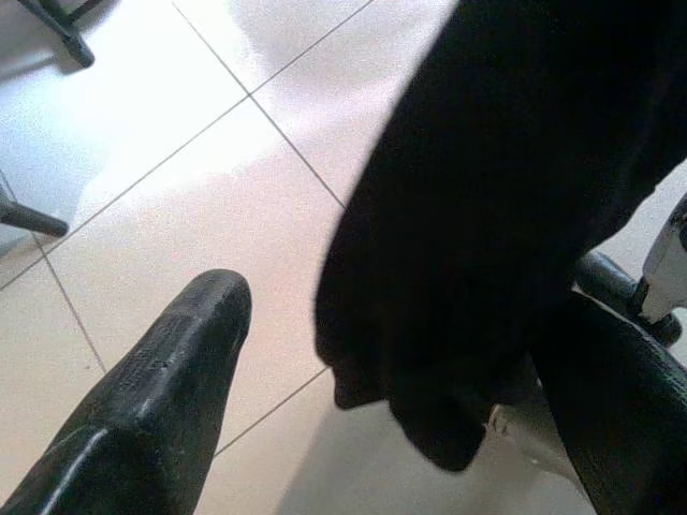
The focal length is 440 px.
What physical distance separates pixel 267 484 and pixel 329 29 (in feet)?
2.845

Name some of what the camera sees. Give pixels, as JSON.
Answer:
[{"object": "black cloth", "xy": [505, 192]}]

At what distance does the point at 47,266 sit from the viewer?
907 millimetres

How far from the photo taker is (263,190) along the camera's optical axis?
2.759 feet

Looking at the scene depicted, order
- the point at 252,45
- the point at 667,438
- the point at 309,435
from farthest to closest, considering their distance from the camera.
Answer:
1. the point at 252,45
2. the point at 309,435
3. the point at 667,438

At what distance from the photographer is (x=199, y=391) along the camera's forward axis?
2.67 inches

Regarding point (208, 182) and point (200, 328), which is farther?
point (208, 182)

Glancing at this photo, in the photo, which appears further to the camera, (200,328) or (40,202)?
(40,202)

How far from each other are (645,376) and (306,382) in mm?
704

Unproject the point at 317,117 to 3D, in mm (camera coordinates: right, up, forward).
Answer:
(-51, 277, 855)

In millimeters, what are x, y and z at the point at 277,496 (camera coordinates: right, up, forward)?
(-105, -386, 697)

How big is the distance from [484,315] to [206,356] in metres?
0.050

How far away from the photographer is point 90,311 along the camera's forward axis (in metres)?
0.862

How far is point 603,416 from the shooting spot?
7.1cm

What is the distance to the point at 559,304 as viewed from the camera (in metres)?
0.082

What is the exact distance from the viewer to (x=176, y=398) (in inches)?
2.45

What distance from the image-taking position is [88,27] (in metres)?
1.008

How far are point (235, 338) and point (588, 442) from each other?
6.7 centimetres
